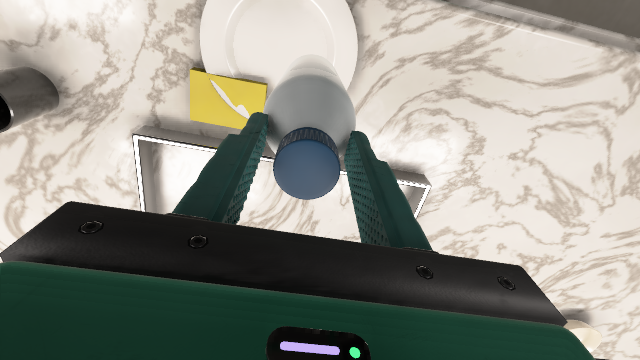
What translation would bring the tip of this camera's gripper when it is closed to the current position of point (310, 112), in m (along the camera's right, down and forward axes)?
(0.003, -0.011, -0.032)

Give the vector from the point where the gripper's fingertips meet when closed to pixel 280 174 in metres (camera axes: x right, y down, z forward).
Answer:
(-0.011, 0.027, -0.061)

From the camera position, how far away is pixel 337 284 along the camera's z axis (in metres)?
0.068

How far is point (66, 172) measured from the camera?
23.71 inches

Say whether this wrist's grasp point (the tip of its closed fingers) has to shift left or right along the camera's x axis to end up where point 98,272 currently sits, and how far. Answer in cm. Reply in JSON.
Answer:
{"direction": "left", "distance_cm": 3.5}

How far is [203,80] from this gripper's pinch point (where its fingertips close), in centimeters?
37.7

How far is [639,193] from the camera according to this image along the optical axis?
2.201 feet

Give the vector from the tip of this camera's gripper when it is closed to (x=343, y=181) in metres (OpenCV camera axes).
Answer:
(0.060, 0.033, 0.426)

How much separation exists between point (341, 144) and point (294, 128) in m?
0.038

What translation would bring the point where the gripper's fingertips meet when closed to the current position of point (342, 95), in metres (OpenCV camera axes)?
(0.024, -0.028, -0.008)

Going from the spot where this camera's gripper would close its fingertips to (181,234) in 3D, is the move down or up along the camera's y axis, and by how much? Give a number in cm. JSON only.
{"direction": "down", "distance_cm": 4.3}

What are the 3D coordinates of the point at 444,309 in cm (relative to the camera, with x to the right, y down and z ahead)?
(2.9, 3.1, 6.9)

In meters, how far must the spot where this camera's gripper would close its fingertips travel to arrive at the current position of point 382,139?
0.406

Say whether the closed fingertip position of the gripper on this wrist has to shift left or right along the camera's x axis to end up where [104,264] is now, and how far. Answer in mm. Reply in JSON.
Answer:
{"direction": "left", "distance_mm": 36}

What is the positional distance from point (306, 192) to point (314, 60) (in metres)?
0.187

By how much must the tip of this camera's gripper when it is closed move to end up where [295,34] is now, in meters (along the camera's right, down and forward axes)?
(-0.032, -0.212, 0.276)

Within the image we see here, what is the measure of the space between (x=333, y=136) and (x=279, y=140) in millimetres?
33

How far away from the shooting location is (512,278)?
8.2 cm

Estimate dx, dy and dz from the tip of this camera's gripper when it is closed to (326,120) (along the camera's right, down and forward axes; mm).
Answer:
(13, -6, -31)

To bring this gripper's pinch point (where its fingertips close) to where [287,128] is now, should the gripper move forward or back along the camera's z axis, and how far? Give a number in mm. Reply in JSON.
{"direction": "back", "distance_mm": 34}
